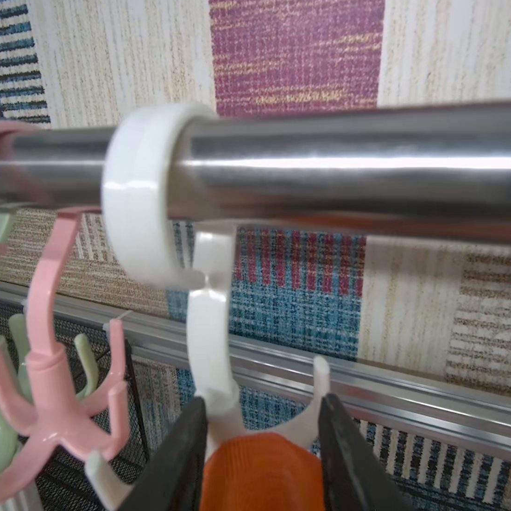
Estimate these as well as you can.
I need the approach-axis distance from the fingertips to the pink hook near x=53, y=421. I need it in m. Tell me briefly.

0.015 m in the pointing direction.

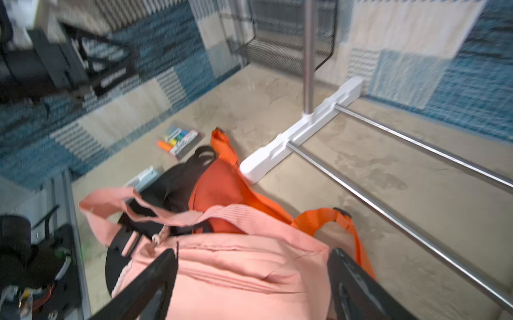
I need the approach-axis distance from the fingertips to the pink bag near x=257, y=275. I need it in m. Tell me briefly.

0.067 m in the pointing direction.

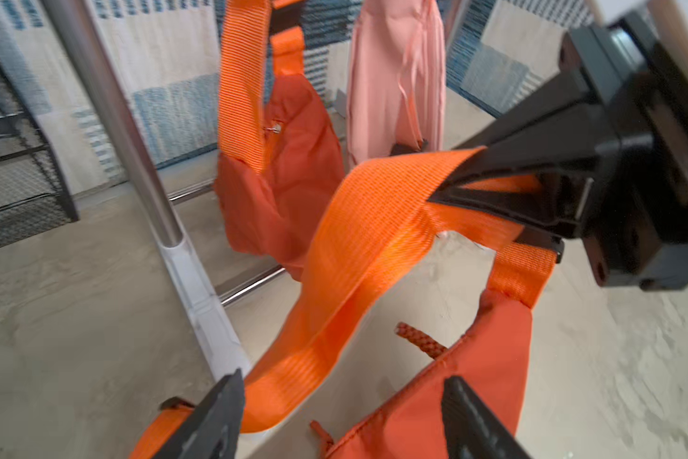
I need the approach-axis distance from the fingertips to the pink bag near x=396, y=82. I need it in m. Tell me briefly.

0.367 m in the pointing direction.

